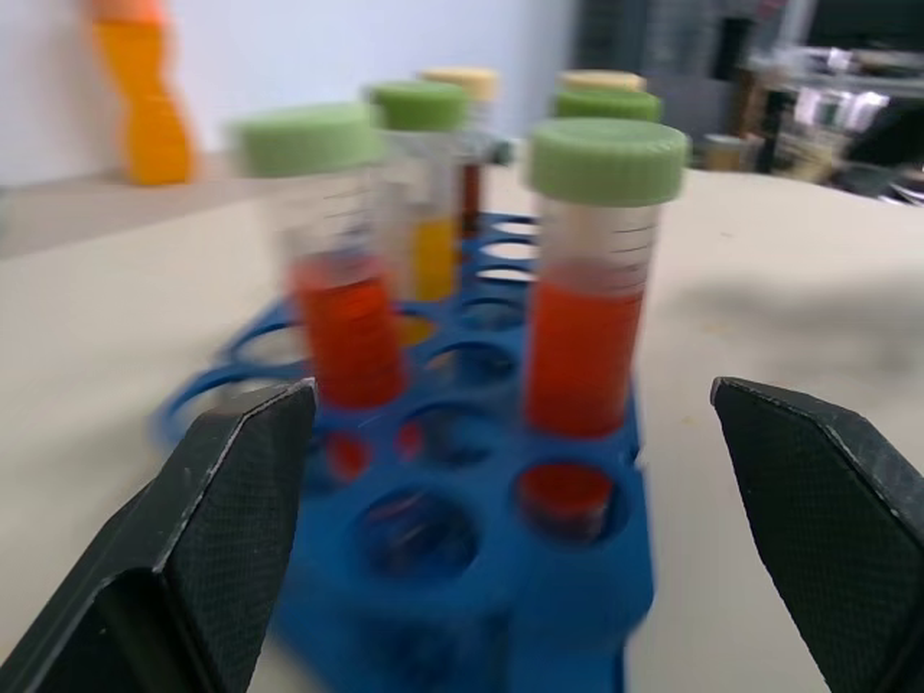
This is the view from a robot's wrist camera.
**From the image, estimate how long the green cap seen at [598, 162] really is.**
I'd say 3.2 centimetres.

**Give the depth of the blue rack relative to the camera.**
The camera is 10.5 centimetres from the blue rack.

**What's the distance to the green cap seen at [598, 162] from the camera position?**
Maybe 11.4 centimetres.

